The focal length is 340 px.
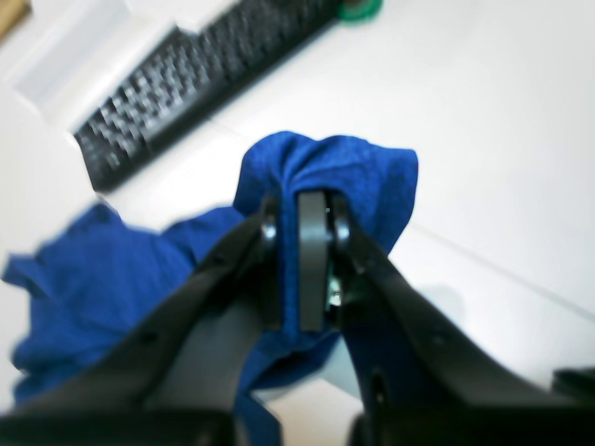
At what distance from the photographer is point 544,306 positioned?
0.634 ft

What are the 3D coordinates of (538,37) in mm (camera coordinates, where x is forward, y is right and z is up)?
(254, 184, 142)

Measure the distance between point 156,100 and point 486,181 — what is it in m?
0.327

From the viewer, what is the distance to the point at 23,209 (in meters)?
0.388

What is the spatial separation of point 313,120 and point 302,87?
0.041m

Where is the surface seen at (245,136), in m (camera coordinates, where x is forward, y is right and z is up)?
(0.312, -0.048, 0.080)

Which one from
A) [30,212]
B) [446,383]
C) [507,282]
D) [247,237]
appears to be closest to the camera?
[446,383]

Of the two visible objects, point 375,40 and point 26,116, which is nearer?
point 375,40

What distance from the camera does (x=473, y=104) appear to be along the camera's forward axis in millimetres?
251

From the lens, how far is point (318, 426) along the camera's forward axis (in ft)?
0.710

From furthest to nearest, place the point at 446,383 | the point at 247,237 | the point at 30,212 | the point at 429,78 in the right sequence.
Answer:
1. the point at 30,212
2. the point at 429,78
3. the point at 247,237
4. the point at 446,383

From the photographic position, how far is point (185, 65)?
364 mm

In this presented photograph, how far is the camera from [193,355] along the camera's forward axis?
6.5 centimetres

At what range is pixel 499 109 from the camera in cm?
24.3

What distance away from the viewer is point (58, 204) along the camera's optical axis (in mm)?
368

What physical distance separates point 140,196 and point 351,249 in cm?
29.5

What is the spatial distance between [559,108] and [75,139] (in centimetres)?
46.8

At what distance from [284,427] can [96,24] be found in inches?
22.41

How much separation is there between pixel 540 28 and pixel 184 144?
1.047 feet

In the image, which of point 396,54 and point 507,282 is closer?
point 507,282

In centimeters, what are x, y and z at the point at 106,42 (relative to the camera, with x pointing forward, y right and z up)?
(46.9, -26.5, 25.1)

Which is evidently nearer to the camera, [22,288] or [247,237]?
[247,237]

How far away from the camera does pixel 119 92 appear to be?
39.3 centimetres
